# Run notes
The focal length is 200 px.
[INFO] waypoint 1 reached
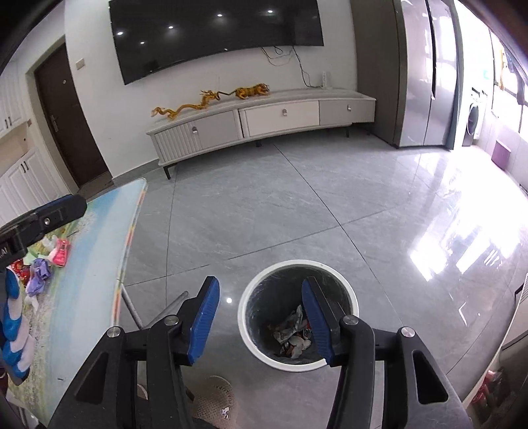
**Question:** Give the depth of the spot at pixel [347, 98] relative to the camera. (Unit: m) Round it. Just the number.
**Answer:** 1.3

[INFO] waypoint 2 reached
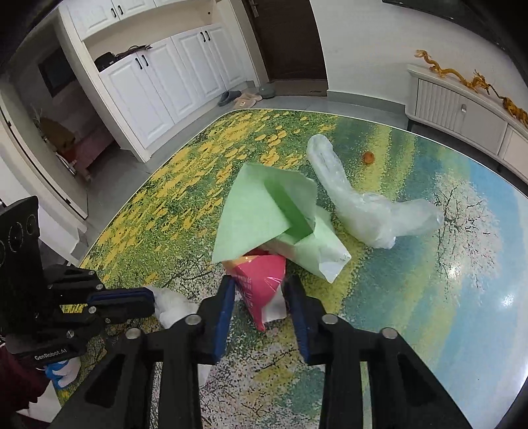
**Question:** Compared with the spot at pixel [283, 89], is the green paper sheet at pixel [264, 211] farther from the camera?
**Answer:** No

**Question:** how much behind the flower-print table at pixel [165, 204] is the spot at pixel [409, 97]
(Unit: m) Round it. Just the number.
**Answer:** 0.5

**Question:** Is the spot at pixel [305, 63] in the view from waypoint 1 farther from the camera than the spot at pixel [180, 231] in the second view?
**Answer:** Yes

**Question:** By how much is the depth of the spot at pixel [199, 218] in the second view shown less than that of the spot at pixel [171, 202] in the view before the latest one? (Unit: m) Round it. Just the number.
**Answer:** 1.0

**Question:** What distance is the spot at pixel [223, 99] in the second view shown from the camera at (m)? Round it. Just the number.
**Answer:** 1.7

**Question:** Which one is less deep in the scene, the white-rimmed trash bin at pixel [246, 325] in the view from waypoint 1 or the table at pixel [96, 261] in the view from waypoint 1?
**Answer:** table

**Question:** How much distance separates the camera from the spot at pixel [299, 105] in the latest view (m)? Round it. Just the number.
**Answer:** 1.3

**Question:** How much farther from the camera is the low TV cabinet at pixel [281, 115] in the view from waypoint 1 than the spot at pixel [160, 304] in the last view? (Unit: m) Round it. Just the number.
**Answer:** 1.2

